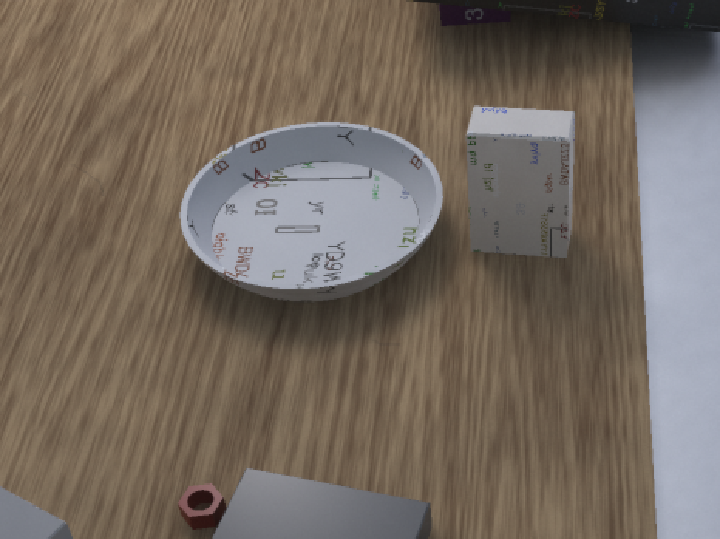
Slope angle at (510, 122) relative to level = 0°
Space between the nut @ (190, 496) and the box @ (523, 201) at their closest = 15 cm
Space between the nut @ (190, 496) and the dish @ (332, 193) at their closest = 8 cm
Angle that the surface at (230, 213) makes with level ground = 0°
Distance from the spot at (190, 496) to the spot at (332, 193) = 16 cm
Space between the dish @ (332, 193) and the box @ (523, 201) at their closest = 1 cm
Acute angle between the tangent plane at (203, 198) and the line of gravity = 30°
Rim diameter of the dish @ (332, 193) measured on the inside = 10 cm
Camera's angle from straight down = 49°
